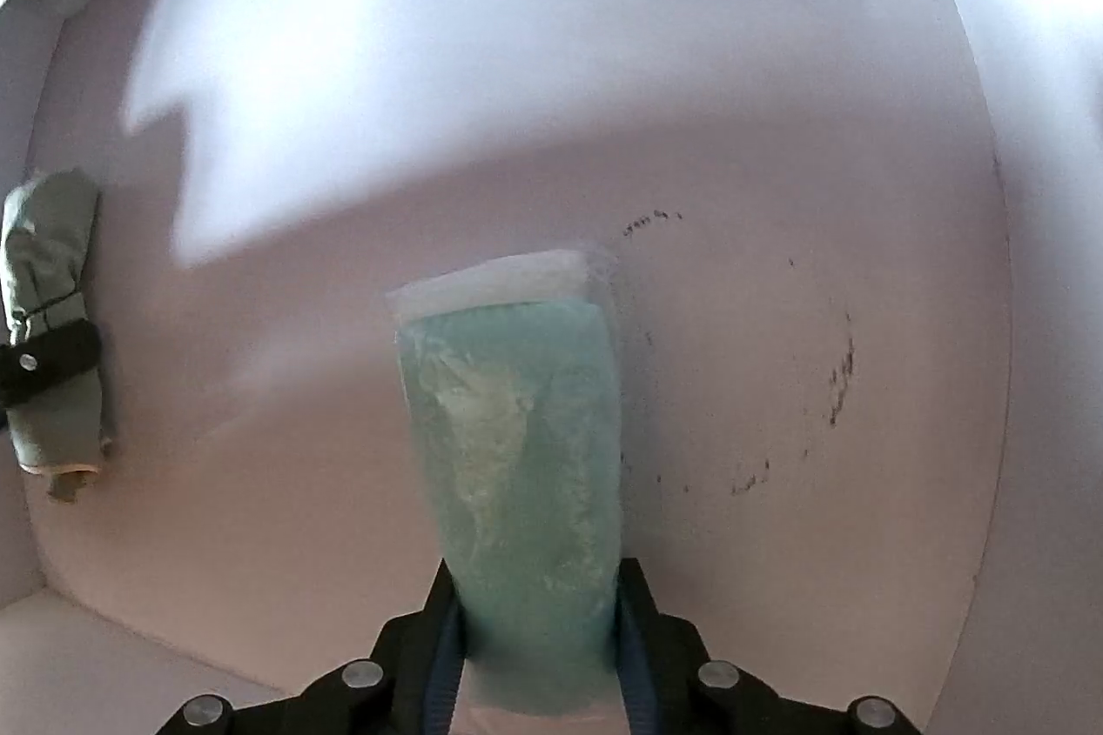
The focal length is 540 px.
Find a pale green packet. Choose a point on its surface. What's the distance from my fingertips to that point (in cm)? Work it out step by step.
Where the fingertips would meet: at (541, 575), depth ≈ 12.9 cm
Pale green packet: at (513, 394), depth ≈ 8.7 cm
Forward = object depth - fingertip depth = 8.7 - 12.9 = -4.2 cm
Right of the fingertips ≈ -0.5 cm
Down from the fingertips ≈ -4.2 cm
Straight-line distance = sqrt(forward^2 + right^2 + down^2) = sqrt((-4.2)^2 + (-0.5)^2 + (-4.2)^2) = 6.0 cm
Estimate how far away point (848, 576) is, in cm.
11.1
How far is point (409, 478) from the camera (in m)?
0.128
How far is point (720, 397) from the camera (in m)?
0.110
